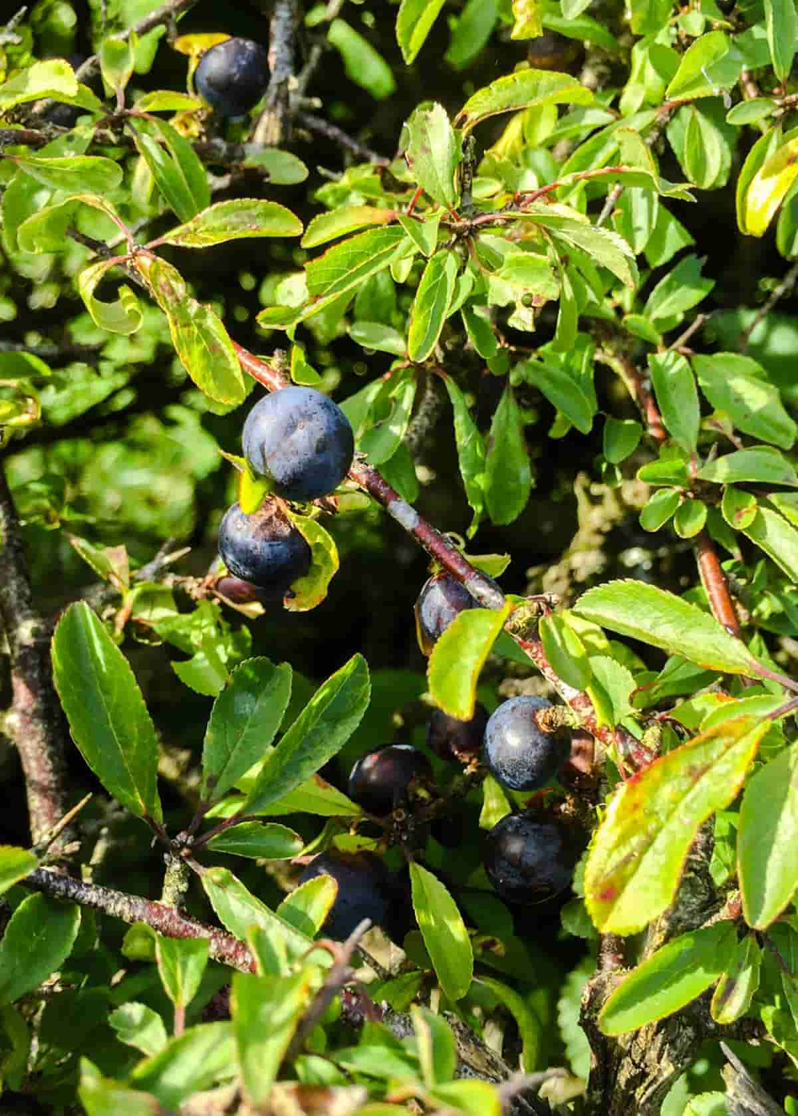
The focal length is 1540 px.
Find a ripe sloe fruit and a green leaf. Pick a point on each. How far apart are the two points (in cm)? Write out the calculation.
Ripe sloe fruit: pixel (299, 442), depth ≈ 17.3 cm
Green leaf: pixel (106, 711), depth ≈ 17.7 cm
Gap in the image plane ≈ 3.8 cm
Depth gap = 17.7 - 17.3 = 0.4 cm
Distance = sqrt(gap in the image plane^2 + depth gap^2) = sqrt(3.8^2 + 0.4^2) = 3.8 cm
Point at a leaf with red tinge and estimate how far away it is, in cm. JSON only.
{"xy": [663, 823], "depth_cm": 15.4}
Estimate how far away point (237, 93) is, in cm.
24.9
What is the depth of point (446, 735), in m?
0.215
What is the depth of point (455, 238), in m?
0.194
